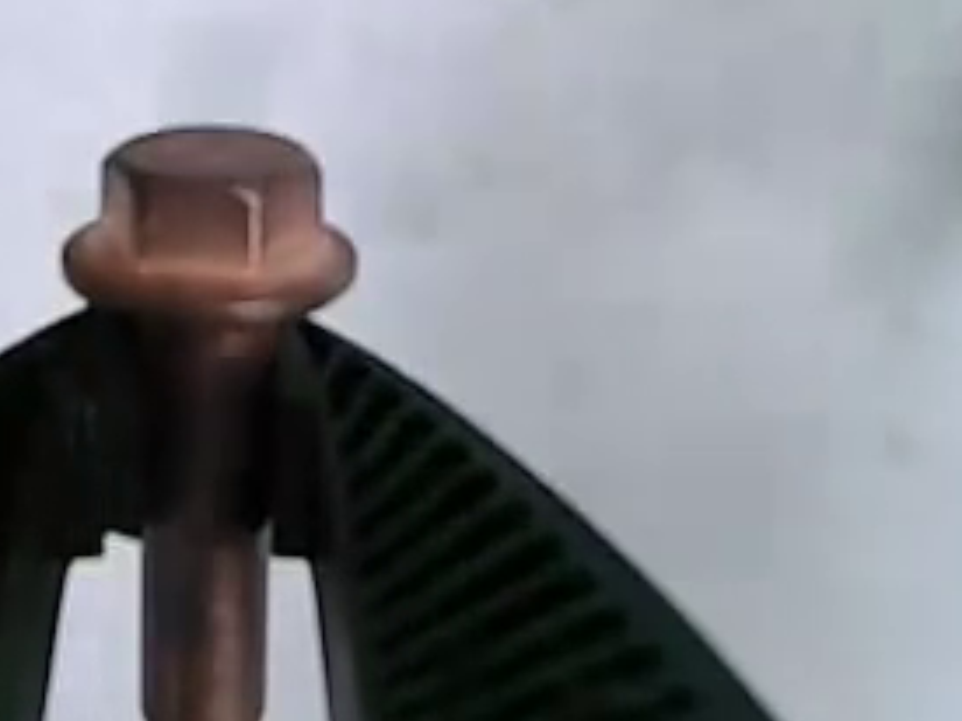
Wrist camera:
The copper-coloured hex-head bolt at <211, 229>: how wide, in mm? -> 19
